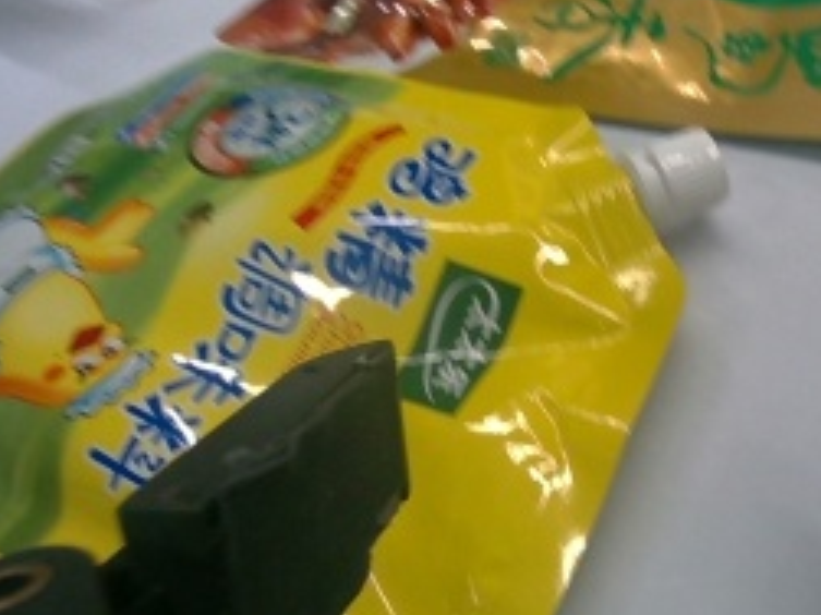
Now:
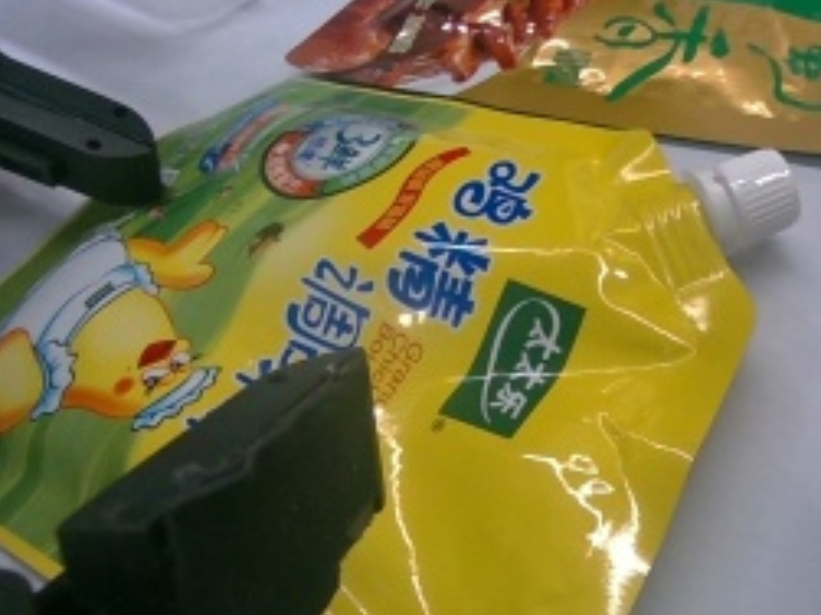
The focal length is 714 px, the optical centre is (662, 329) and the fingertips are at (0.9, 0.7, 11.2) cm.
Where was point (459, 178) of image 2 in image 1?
[394, 157]
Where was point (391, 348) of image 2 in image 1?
[332, 329]
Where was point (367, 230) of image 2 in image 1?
[303, 210]
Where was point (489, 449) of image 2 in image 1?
[432, 426]
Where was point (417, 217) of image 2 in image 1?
[352, 197]
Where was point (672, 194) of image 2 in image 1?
[605, 174]
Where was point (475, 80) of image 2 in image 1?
[414, 61]
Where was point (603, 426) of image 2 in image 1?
[541, 401]
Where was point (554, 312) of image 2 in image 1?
[492, 291]
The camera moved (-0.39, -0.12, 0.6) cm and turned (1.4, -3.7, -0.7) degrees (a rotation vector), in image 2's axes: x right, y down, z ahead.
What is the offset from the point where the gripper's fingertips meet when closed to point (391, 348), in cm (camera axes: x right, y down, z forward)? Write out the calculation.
Match in image 1: (332, 329)
Lens distortion: small
Corrected for the turn = (332, 329) rotated by (-1.4, 3.7, 0.7) degrees = (386, 343)
Parallax in x = 386 − 391 = -5 px, too small to triangulate
Depth ≈ 15.2 cm
Right of the camera = (x − centre x) × depth ÷ focal length = (391 − 662) × 15.2 ÷ 714 = -5.8 cm
Down from the camera = (y − centre y) × depth ÷ focal length = (348 − 329) × 15.2 ÷ 714 = 0.4 cm
Offset = (right, down, depth) − fingertips = (-5.8, 0.4, 15.2) − (0.9, 0.7, 11.2) = (-6.7, -0.3, 4.0) cm
If I closed now, would that point be between the fingertips? no
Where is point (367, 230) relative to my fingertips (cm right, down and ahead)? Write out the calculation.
Match in image 1: (303, 210)
Lens distortion: small
Corrected for the turn = (303, 210) rotated by (-1.4, 3.7, 0.7) degrees = (362, 227)
Parallax in x = 362 − 367 = -5 px, too small to triangulate
Depth ≈ 16.5 cm
Right of the camera = (x − centre x) × depth ÷ focal length = (367 − 662) × 16.5 ÷ 714 = -6.8 cm
Down from the camera = (y − centre y) × depth ÷ focal length = (230 − 329) × 16.5 ÷ 714 = -2.3 cm
Offset = (right, down, depth) − fingertips = (-6.8, -2.3, 16.5) − (0.9, 0.7, 11.2) = (-7.7, -3.0, 5.3) cm
If I closed now, would that point be between the fingertips? no
